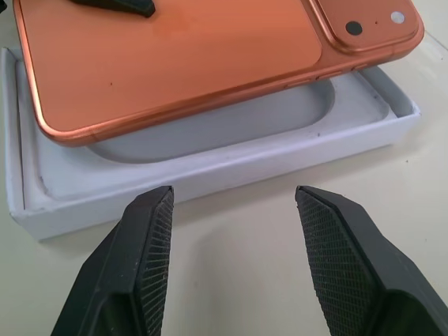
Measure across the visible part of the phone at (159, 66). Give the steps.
Actual size ≈ 14.6 cm
Endpoints: (25, 66), (370, 66)
Apparent size = 370 − 25 = 345 px
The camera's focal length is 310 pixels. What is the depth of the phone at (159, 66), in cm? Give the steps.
Distance = focal length × actual size / apparent size = 310 × 14.6 / 345 = 13.1 cm
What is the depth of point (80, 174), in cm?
13.6
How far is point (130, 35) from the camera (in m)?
0.128
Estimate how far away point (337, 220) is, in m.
0.074
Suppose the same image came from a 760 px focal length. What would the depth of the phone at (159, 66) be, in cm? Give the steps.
Distance = focal length × actual size / apparent size = 760 × 14.6 / 345 = 32.2 cm
